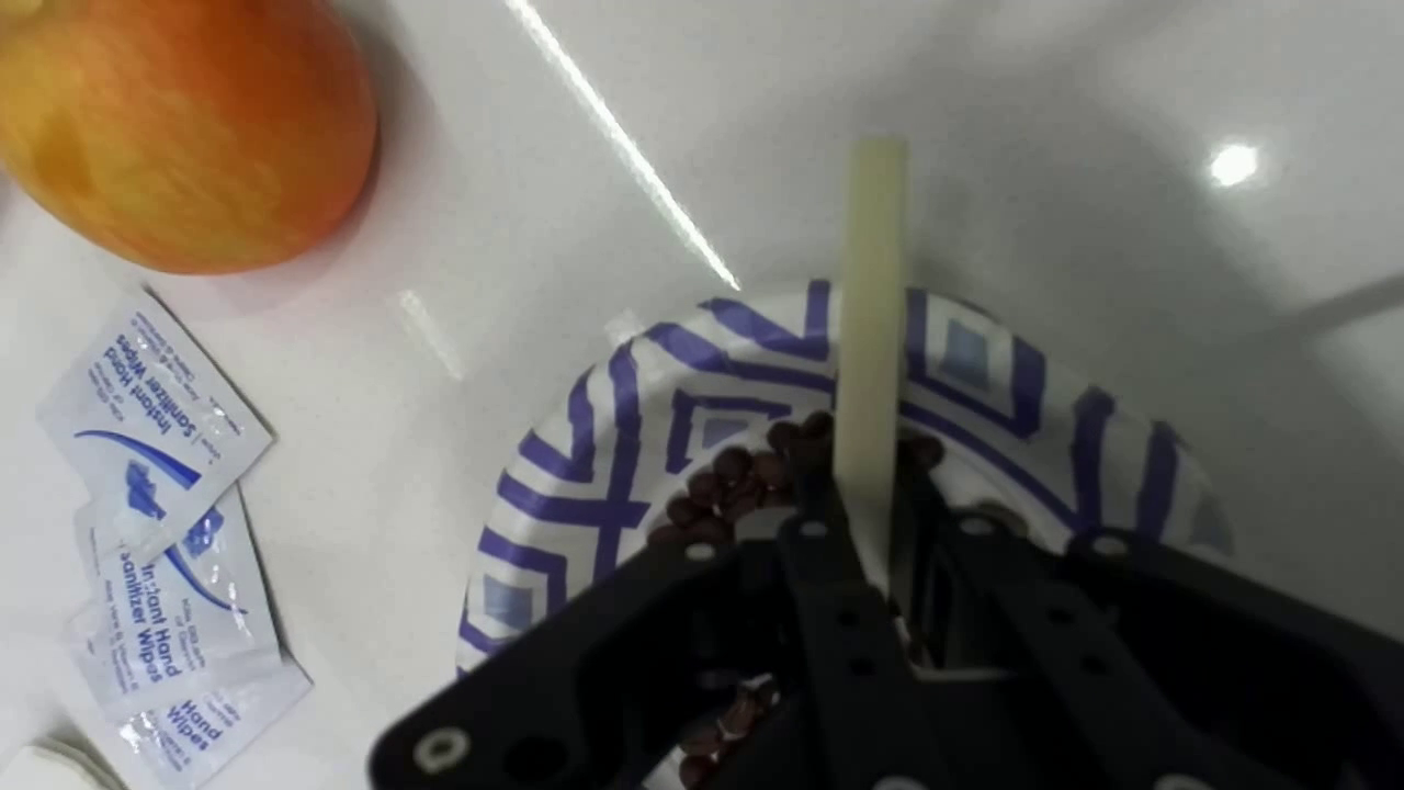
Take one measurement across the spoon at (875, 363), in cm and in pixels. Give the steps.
Real size ≈ 1.2 cm
Opposite edges: (838, 362), (903, 364)
Apparent size = √((903 - 838)² + (364 - 362)²) = 65 px
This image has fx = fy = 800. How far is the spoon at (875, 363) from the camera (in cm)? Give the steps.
Distance = focal length × real size / apparent size = 800 × 1.2 / 65 = 14.8 cm
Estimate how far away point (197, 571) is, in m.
0.22
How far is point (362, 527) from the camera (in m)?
0.21
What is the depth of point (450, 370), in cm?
20.4
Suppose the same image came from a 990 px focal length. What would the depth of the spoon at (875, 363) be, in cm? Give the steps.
Distance = focal length × real size / apparent size = 990 × 1.2 / 65 = 18.3 cm
